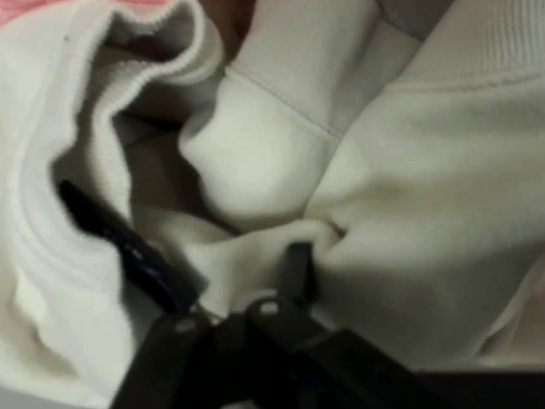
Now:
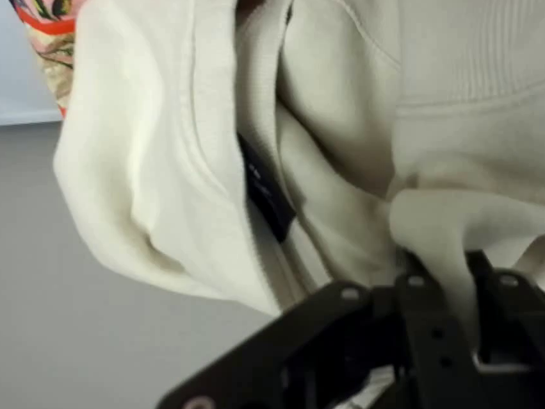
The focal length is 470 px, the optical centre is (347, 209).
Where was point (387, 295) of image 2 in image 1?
on the gripper
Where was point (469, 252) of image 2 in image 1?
on the gripper
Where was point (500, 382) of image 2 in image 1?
on the gripper
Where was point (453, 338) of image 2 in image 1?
on the gripper
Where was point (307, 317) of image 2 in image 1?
on the gripper
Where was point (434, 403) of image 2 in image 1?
on the gripper
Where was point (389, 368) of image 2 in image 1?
on the gripper
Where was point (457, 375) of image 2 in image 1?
on the gripper
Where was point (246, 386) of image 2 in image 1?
on the gripper
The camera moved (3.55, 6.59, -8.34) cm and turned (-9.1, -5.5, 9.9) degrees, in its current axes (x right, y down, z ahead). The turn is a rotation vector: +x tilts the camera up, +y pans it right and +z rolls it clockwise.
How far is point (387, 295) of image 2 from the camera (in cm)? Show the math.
Match in image 1: it moves with the camera, so can't triangulate
Depth ~ 12.8 cm
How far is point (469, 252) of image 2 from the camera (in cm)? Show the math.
Match in image 1: it moves with the camera, so can't triangulate
Depth ~ 14.6 cm
